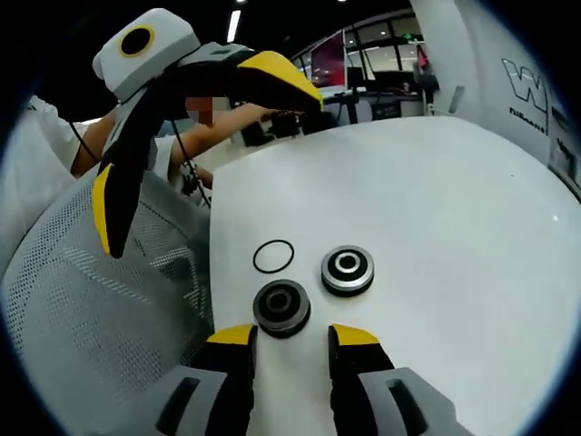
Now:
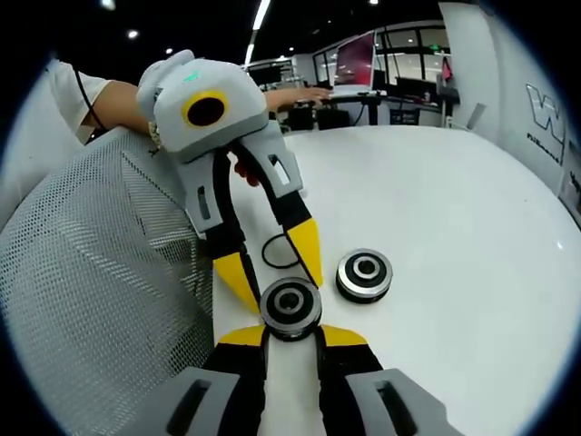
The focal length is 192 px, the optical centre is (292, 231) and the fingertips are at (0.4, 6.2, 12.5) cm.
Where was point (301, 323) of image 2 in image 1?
[291, 321]
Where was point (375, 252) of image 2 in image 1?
[355, 247]
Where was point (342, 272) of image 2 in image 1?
[326, 270]
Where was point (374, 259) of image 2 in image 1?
[355, 254]
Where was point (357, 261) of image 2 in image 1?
[338, 257]
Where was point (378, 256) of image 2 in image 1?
[358, 251]
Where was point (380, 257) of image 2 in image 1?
[361, 251]
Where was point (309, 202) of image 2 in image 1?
[292, 208]
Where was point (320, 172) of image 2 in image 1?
[301, 176]
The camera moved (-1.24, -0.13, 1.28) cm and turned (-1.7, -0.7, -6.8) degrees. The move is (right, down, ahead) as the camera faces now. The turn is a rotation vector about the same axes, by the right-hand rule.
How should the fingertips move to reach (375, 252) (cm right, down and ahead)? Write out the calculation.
Match in image 1: (355, 247)
Lens distortion: too large to triangulate
Estimated depth ≈ 13.9 cm
Right of the camera ≈ 6.4 cm
Down from the camera ≈ 1.6 cm
From the fingertips = (right, down, depth) − fingertips = (6.4, 1.6, 13.9) − (0.4, 6.2, 12.5) = (6.0, -4.6, 1.4) cm
Between the fingers? no
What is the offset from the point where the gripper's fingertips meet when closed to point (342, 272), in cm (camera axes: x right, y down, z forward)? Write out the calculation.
Match in image 1: (326, 270)
Lens distortion: too large to triangulate
Estimated depth ≈ 13.2 cm
Right of the camera ≈ 3.6 cm
Down from the camera ≈ 3.0 cm
From the fingertips = (right, down, depth) − fingertips = (3.6, 3.0, 13.2) − (0.4, 6.2, 12.5) = (3.2, -3.2, 0.7) cm
Between the fingers? no
